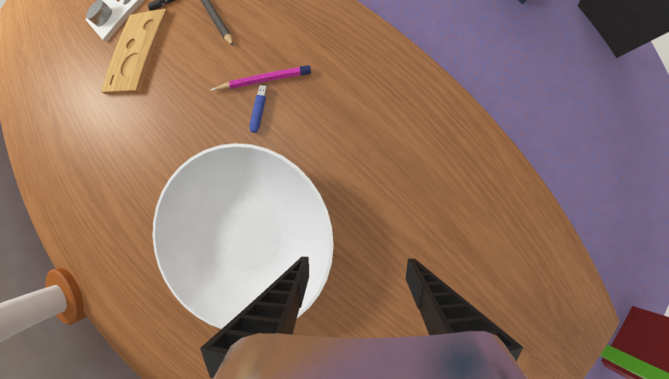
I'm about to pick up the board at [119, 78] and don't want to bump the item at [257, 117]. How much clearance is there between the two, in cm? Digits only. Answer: 16.9
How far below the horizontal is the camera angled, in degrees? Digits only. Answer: 87
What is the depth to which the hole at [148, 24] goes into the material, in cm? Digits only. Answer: 0.4
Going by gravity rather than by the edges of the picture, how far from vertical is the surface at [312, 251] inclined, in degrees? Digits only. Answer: 43
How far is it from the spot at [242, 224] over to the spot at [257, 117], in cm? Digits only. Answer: 11.4
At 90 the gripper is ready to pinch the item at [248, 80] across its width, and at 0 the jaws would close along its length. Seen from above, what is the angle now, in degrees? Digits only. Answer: 11
